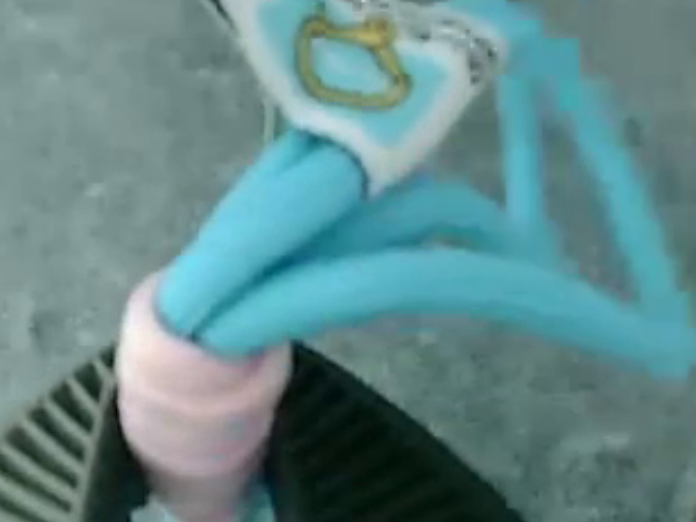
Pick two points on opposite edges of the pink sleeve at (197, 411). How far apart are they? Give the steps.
Real size ≈ 1.6 cm
Edge pixels: (119, 385), (267, 435)
Apparent size = √((267 - 119)² + (435 - 385)²) = 156 px
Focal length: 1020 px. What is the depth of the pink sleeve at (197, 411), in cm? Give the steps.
Distance from the camera = focal length × real size / apparent size = 1020 × 1.6 / 156 = 10.5 cm
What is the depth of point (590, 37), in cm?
19.0
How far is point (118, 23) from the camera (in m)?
0.195
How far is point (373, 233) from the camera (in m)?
0.101
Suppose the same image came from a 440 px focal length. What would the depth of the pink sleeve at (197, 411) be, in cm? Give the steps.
Distance from the camera = focal length × real size / apparent size = 440 × 1.6 / 156 = 4.5 cm
